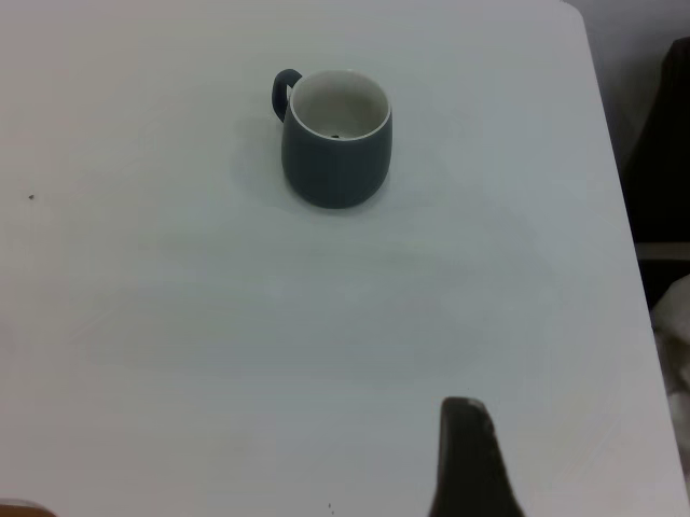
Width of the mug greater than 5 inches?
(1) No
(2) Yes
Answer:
(1)
